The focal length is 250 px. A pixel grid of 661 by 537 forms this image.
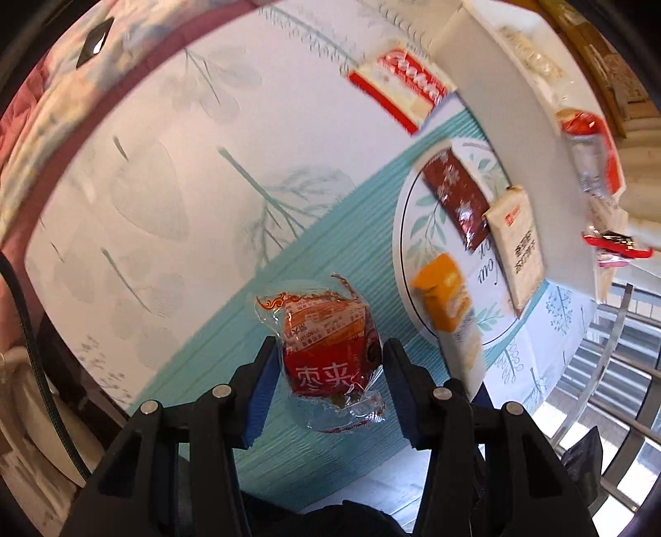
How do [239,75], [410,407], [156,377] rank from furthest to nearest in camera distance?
1. [156,377]
2. [239,75]
3. [410,407]

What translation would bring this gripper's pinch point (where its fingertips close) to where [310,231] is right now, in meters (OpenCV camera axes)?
(-0.011, -0.065, 0.026)

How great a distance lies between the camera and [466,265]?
18.3cm

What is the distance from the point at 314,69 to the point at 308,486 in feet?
1.191

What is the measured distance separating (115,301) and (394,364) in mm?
186

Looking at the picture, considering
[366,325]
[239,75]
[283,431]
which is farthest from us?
[283,431]

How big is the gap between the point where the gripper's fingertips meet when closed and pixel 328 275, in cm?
5.0

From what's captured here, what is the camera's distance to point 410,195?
0.165 m

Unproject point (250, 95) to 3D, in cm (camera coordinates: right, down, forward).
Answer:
(-5.3, -12.6, 13.4)

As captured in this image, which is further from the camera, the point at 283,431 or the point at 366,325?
the point at 283,431

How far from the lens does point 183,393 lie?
0.155 metres

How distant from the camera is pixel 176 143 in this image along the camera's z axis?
0.425 feet

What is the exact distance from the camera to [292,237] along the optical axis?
0.508ft

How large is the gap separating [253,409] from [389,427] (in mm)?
168

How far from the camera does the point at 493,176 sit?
0.177 metres

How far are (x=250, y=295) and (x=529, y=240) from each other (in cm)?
23.4

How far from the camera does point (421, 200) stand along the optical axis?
0.167 m

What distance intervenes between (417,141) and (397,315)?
0.130 metres

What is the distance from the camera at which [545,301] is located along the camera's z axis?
215mm

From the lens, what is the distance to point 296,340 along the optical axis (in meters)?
0.095

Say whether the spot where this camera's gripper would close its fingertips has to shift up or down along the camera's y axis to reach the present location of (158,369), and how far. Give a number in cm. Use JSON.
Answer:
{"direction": "down", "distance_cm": 3.1}

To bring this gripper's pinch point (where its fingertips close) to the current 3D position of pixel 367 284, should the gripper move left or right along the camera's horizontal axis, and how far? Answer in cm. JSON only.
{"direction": "right", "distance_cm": 2.6}

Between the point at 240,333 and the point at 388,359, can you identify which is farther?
the point at 240,333

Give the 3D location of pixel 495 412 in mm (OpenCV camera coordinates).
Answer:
(58, 46, 65)

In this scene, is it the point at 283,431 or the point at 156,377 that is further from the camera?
the point at 283,431

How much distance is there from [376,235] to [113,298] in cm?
19.5

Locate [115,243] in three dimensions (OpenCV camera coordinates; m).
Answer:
(-0.149, -0.026, 0.130)
